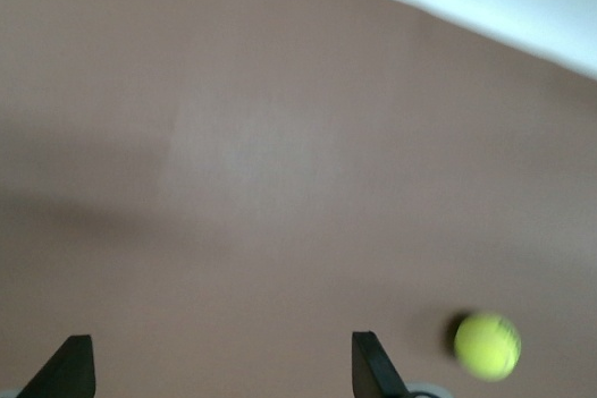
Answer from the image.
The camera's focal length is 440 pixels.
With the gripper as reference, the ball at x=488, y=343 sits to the right.
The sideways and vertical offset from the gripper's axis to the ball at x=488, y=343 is 274 mm right and 156 mm down.
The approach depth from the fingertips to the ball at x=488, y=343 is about 297 mm.
